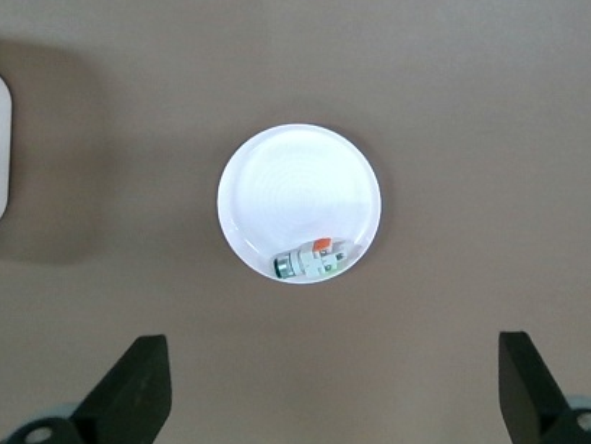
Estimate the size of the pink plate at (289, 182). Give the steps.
Real size ≈ 18.6 cm
Edges: (217, 204), (382, 204)
Size in the image = 382 − 217 = 165 px
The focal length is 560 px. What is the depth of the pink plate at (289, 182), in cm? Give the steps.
Depth = focal length × real size / size in the image = 560 × 18.6 / 165 = 63.1 cm
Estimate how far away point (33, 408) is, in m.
0.685
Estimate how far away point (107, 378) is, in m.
0.126
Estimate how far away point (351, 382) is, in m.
0.674
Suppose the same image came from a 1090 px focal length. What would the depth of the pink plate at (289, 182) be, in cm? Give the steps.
Depth = focal length × real size / size in the image = 1090 × 18.6 / 165 = 122.9 cm
